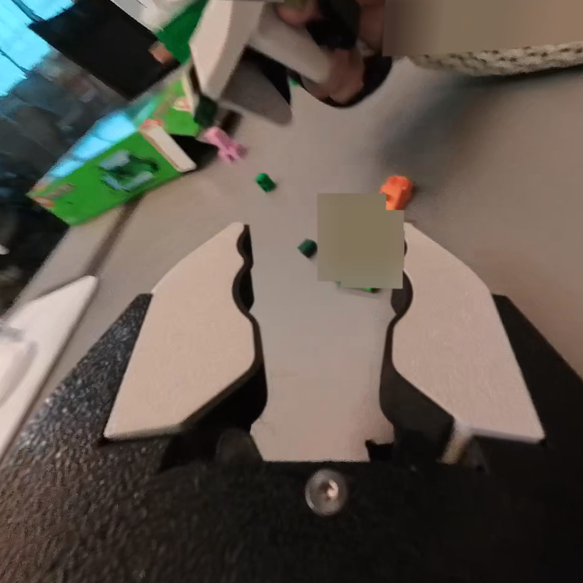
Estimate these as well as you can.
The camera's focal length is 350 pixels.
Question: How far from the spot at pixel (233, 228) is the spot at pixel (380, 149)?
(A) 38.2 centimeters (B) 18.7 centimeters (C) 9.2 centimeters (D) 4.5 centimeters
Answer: B

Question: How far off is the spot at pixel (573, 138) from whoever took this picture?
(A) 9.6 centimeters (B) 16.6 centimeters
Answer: B

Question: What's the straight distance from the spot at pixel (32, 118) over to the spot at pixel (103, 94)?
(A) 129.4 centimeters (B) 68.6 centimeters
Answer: B

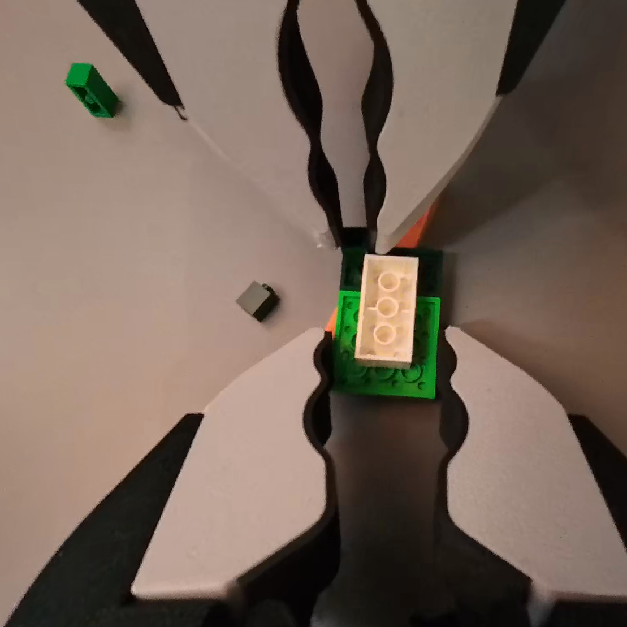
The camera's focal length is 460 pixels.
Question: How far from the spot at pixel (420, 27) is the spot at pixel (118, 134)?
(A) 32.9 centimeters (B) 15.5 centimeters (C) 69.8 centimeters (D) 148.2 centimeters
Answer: B

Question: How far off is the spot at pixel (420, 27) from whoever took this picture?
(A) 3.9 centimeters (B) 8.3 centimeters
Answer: B

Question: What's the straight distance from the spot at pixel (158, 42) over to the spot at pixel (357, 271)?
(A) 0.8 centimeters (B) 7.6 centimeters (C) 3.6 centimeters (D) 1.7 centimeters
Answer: B

